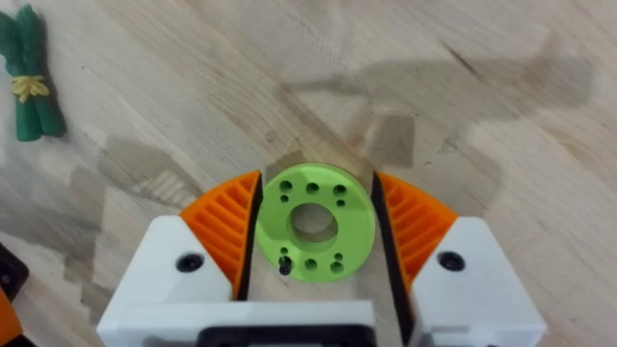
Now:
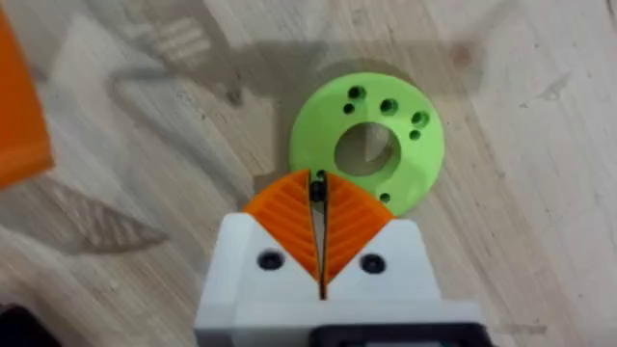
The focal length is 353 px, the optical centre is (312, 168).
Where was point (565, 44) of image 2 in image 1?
[442, 106]
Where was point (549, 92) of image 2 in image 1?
[447, 146]
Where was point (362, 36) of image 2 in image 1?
[278, 148]
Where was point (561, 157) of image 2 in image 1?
[485, 196]
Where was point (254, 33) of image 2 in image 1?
[207, 167]
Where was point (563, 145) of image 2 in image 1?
[481, 185]
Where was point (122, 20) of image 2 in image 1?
[131, 182]
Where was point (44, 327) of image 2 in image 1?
out of view
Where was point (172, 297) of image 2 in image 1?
out of view
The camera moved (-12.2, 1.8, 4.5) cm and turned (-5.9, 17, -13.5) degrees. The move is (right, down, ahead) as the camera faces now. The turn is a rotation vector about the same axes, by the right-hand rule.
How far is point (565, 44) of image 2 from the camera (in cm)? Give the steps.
In image 1: (442, 106)
Lens distortion: small
Without the rotation = (442, 106) rotated by (5.9, -17, 13.5) degrees = (348, 92)
Shift in x = 348 − 565 = -217 px
Pixels from centre = 348 − 312 = 36 px
Depth = (focal length × move right − pixels from centre × move ahead) / shift = (353 × (-12.2) − 36 × 4.5) / (-217) = (-4306.6 − 162) / (-217) = -4468.6 / (-217) = 20.6 cm
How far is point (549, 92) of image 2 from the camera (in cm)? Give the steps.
In image 1: (447, 146)
Lens distortion: small
Without the rotation = (447, 146) rotated by (5.9, -17, 13.5) degrees = (343, 130)
Shift in x = 343 − 549 = -206 px
Pixels from centre = 343 − 312 = 31 px
Depth = (focal length × move right − pixels from centre × move ahead) / shift = (353 × (-12.2) − 31 × 4.5) / (-206) = (-4306.6 − 139.5) / (-206) = -4446.1 / (-206) = 21.6 cm
